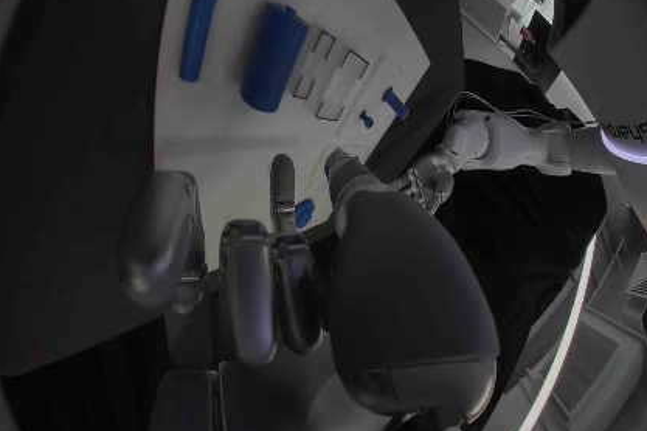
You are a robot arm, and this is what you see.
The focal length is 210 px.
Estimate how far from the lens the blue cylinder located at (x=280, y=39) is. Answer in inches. 4.6 in
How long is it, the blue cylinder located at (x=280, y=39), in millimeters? 61 mm
